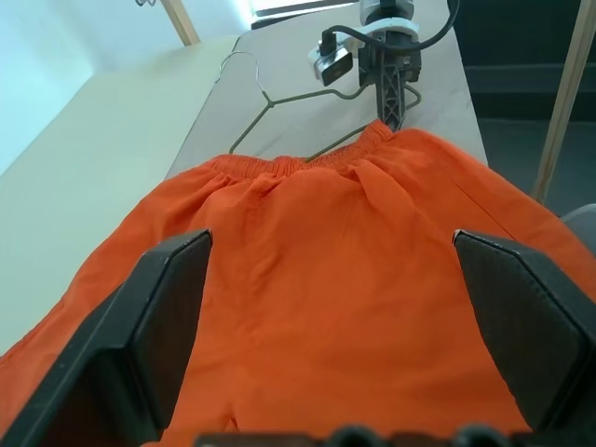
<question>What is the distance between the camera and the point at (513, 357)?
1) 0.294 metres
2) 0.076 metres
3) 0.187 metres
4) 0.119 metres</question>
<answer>2) 0.076 metres</answer>
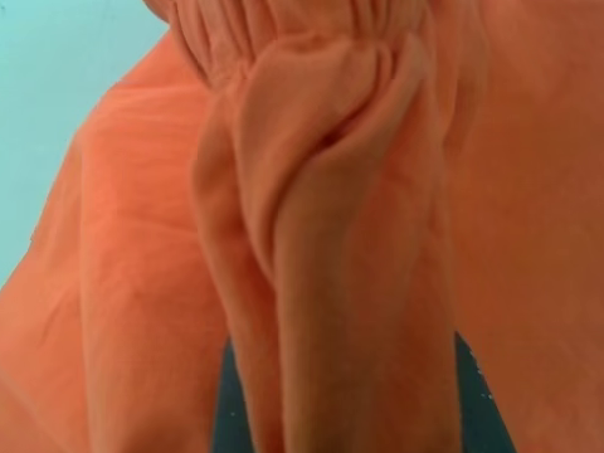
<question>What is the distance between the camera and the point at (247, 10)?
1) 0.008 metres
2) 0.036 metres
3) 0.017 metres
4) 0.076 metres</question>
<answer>4) 0.076 metres</answer>
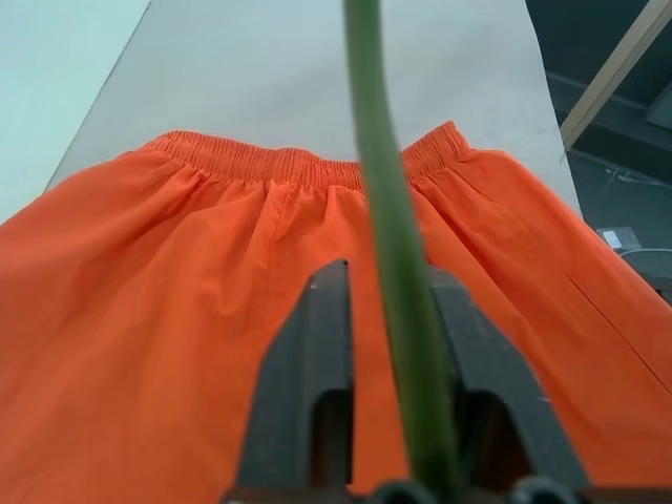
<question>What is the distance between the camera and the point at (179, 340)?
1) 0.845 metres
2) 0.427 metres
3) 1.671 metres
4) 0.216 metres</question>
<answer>4) 0.216 metres</answer>
